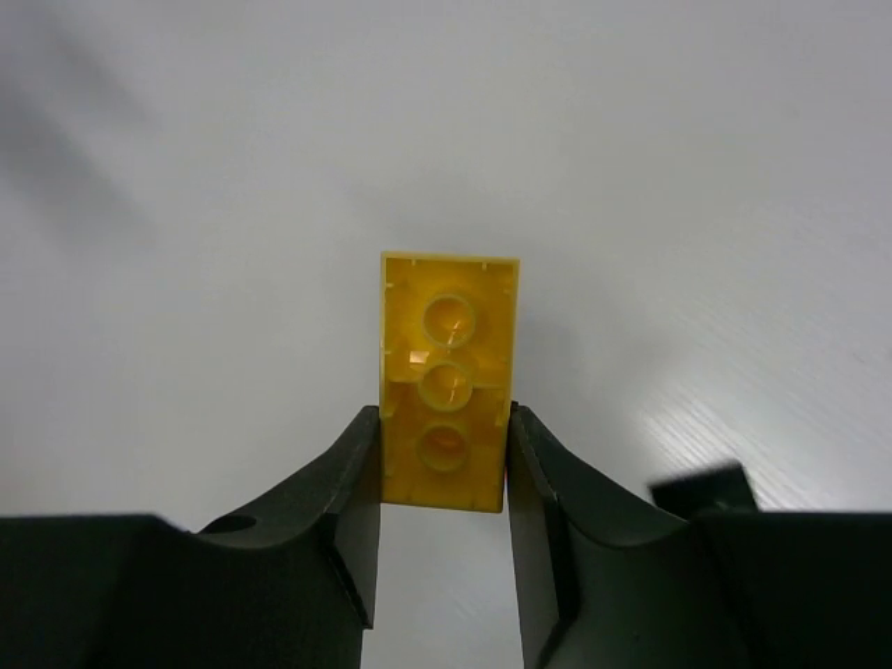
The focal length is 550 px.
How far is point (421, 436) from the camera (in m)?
0.131
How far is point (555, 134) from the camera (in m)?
0.315
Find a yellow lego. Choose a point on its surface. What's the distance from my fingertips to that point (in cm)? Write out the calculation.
Where the fingertips would meet: pixel (445, 421), depth: about 14.9 cm
Yellow lego: pixel (448, 305), depth: about 12.7 cm
Ahead = object depth - fingertip depth = 12.7 - 14.9 = -2.2 cm
Right of the fingertips: about 0.1 cm
Down from the fingertips: about -3.0 cm
Total distance = sqrt(ahead^2 + right^2 + down^2) = sqrt((-2.2)^2 + 0.1^2 + (-3.0)^2) = 3.7 cm
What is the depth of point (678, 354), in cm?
28.7
